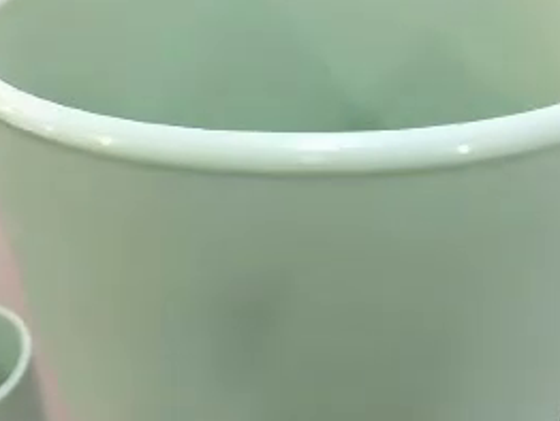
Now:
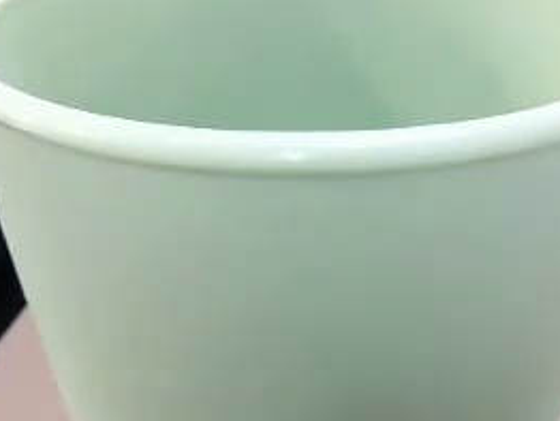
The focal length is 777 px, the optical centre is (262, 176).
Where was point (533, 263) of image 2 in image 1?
on the gripper
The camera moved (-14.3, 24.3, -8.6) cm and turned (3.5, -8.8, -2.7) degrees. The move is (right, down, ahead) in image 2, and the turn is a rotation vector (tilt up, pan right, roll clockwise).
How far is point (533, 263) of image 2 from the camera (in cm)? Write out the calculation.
In image 1: it moves with the camera, so can't triangulate
Depth ≈ 6.6 cm
